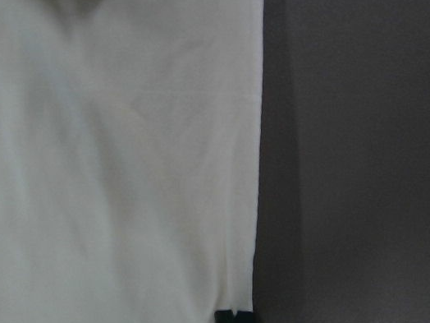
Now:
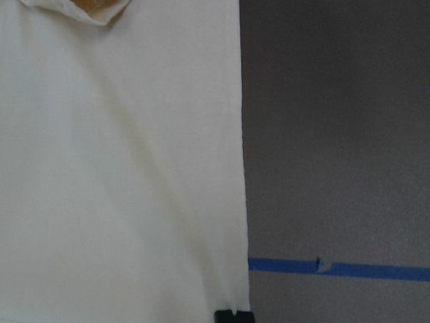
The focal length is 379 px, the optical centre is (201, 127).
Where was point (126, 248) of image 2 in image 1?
out of view
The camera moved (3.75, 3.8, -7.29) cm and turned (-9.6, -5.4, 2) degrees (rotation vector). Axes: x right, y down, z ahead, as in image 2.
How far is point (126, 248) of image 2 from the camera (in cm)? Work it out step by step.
In image 1: out of view, so can't triangulate
Depth by eye ≈ 26.2 cm
